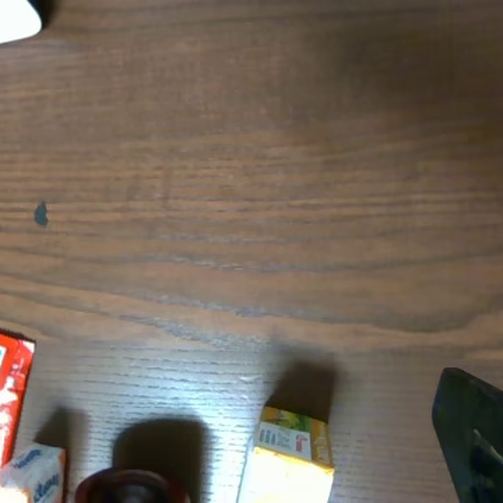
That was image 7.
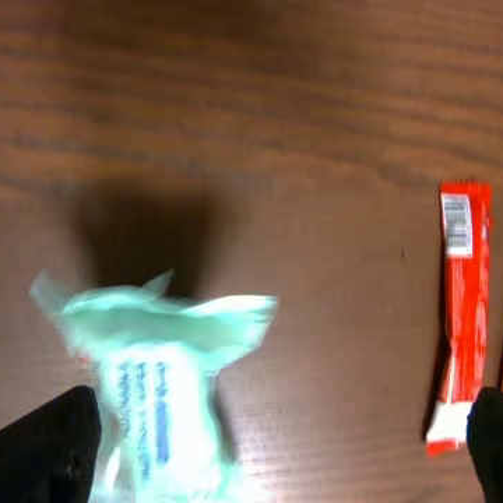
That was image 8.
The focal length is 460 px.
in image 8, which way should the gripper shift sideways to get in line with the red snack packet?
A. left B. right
B.

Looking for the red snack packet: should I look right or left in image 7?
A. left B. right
A.

